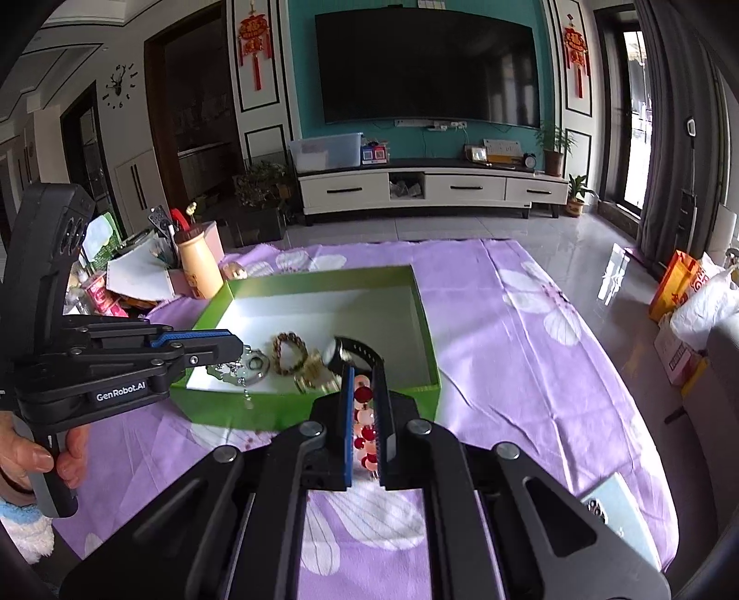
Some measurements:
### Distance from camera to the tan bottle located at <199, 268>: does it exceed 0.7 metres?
no

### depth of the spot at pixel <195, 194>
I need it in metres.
roughly 2.75 metres

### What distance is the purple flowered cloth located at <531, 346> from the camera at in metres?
roughly 0.33 metres

